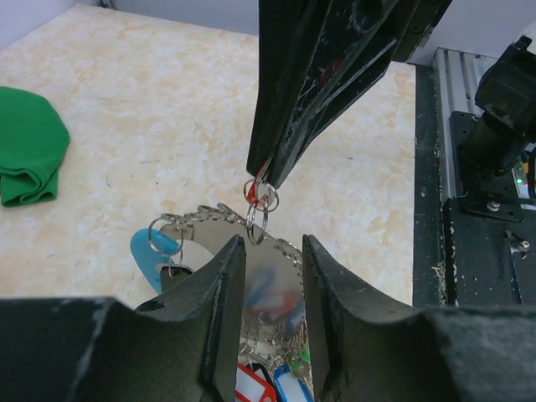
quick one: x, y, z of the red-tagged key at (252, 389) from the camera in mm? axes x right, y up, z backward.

(-16, -152, -264)

